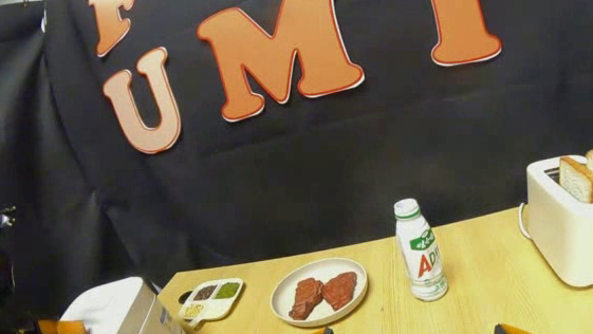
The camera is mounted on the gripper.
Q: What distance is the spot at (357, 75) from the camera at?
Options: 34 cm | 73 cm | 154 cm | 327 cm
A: 73 cm
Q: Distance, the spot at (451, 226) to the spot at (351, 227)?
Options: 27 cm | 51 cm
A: 27 cm
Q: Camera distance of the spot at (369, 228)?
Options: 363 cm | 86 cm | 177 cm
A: 86 cm
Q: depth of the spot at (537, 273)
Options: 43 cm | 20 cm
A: 43 cm
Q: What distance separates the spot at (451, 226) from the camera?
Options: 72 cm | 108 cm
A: 72 cm
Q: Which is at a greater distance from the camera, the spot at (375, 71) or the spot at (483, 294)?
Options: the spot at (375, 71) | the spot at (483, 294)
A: the spot at (375, 71)
